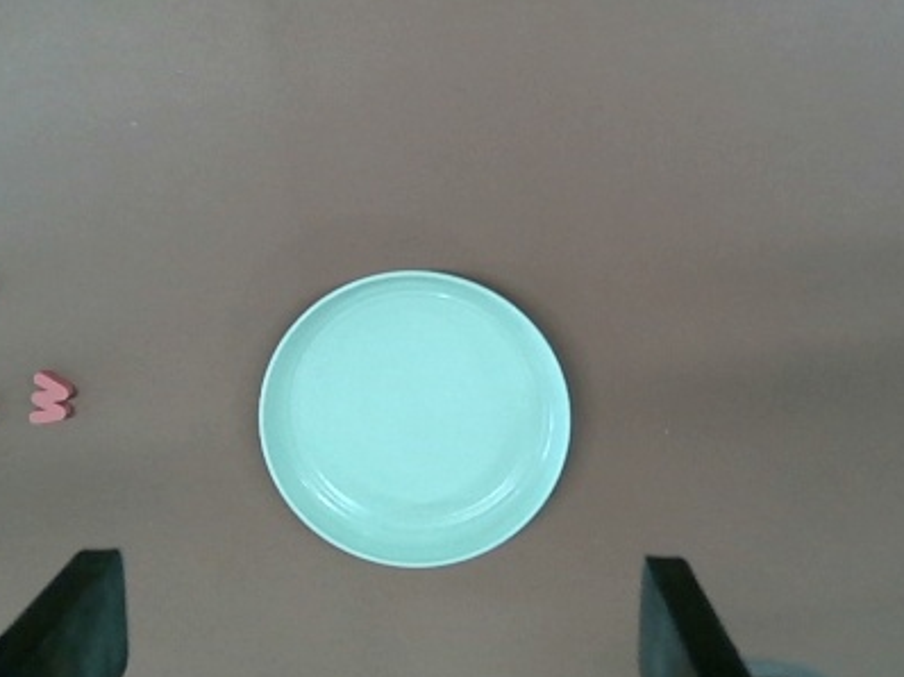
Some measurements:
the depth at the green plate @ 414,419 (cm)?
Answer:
57.6 cm.
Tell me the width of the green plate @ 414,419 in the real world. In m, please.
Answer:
0.199 m.
